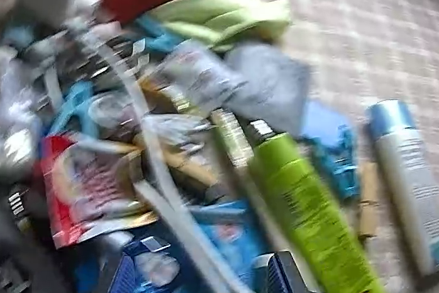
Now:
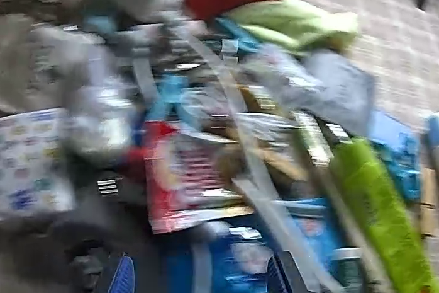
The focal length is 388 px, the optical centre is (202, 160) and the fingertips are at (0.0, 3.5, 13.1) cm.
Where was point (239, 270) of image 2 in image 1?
[145, 281]
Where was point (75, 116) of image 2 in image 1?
out of view
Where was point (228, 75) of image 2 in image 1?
[136, 79]
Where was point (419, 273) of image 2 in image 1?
[357, 277]
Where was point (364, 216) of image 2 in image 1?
[288, 218]
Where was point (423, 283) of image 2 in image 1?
[363, 287]
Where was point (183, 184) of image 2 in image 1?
[84, 196]
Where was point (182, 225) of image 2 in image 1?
[84, 237]
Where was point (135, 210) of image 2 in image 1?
[38, 223]
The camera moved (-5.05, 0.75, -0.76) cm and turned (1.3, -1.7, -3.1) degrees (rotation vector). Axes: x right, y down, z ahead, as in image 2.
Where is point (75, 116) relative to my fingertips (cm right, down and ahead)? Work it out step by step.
In image 1: out of view, so can't triangulate
Depth ≈ 21.8 cm
Right of the camera ≈ -7.5 cm
Down from the camera ≈ -2.6 cm
From the fingertips = (right, down, depth) - fingertips = (-7.5, -2.6, 21.8) - (0.0, 3.5, 13.1) = (-7.5, -6.1, 8.7) cm
Between the fingers? no
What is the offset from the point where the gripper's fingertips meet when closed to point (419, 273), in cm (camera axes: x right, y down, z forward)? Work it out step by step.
In image 1: (357, 277)
Lens distortion: too large to triangulate
Depth ≈ 23.8 cm
Right of the camera ≈ 15.5 cm
Down from the camera ≈ 8.1 cm
From the fingertips = (right, down, depth) - fingertips = (15.5, 8.1, 23.8) - (0.0, 3.5, 13.1) = (15.5, 4.6, 10.7) cm
Between the fingers? no
